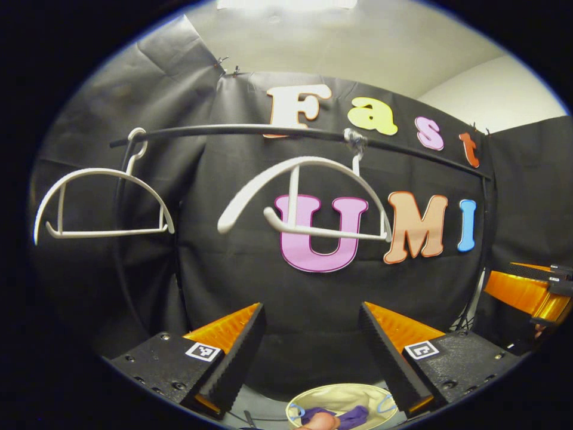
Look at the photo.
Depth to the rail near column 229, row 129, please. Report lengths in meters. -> 0.252 metres
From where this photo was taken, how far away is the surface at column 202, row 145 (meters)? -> 0.609 metres
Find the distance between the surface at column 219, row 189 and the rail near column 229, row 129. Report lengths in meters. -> 0.410 metres
